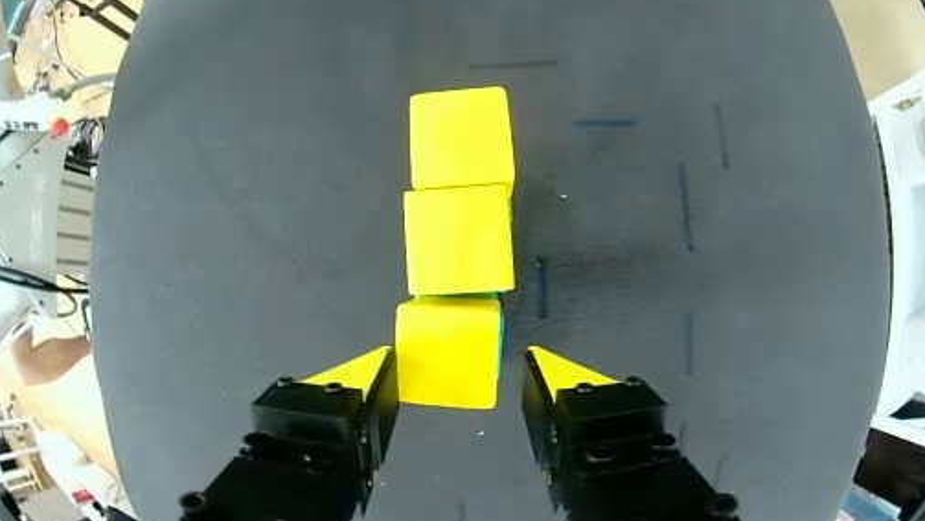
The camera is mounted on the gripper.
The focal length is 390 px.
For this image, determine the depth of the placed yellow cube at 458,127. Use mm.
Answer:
approx. 113mm
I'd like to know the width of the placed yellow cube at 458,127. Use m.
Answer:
approx. 0.030m
